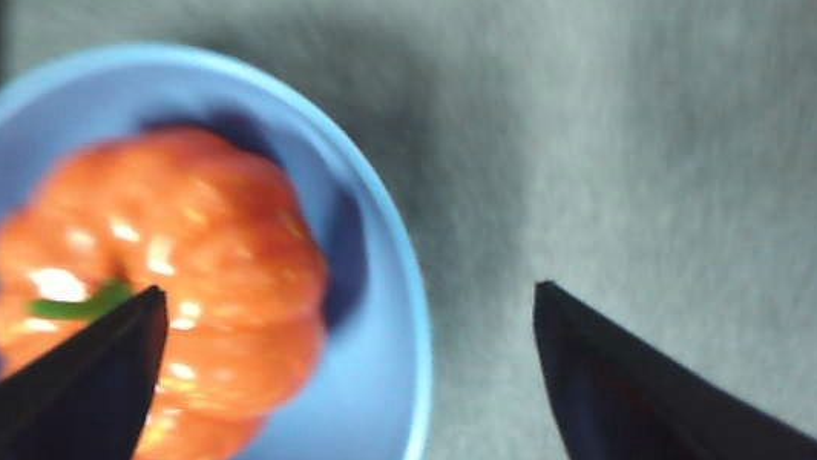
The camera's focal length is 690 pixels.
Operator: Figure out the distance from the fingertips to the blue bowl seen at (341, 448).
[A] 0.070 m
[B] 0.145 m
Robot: A
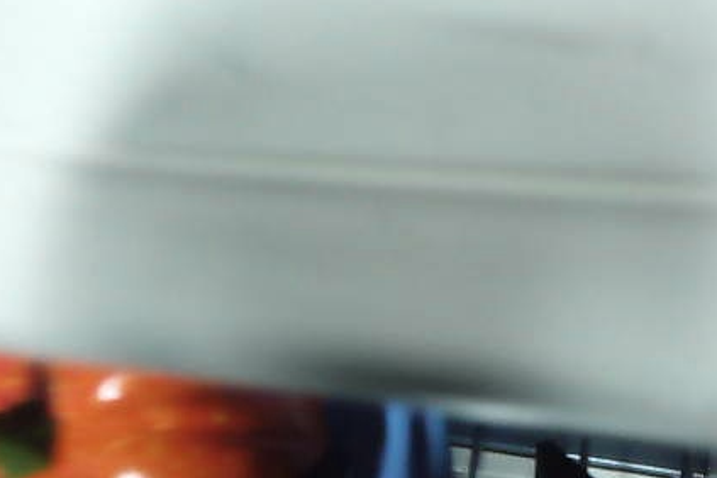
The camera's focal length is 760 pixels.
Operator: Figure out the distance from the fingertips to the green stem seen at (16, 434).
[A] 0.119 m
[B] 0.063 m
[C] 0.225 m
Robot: B
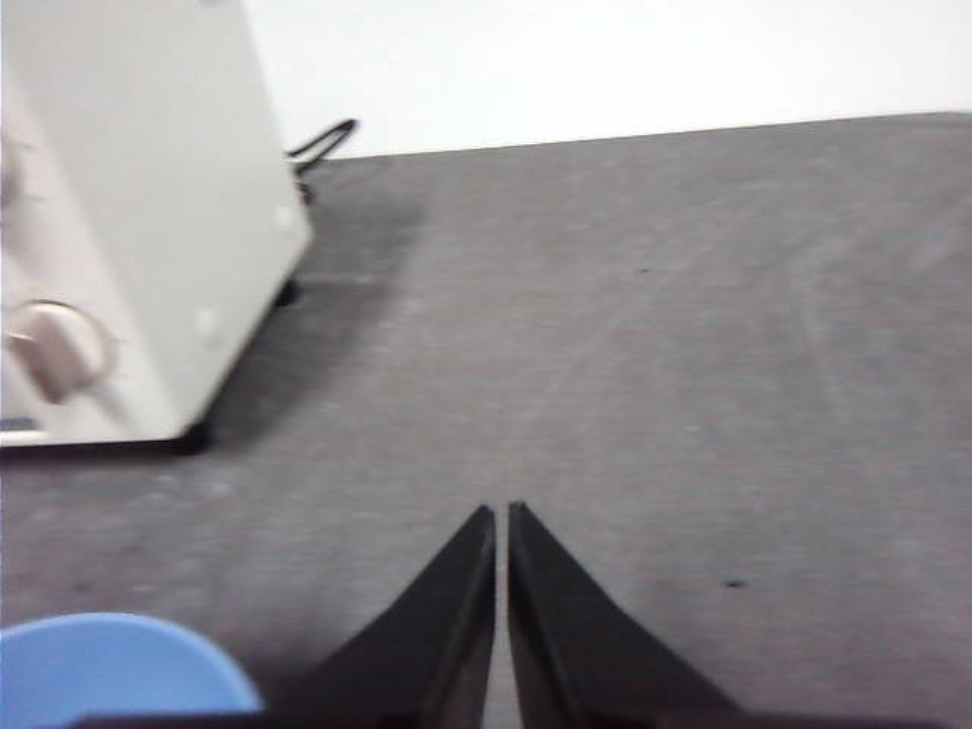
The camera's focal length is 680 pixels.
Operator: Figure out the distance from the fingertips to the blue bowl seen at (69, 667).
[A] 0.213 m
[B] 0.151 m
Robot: B
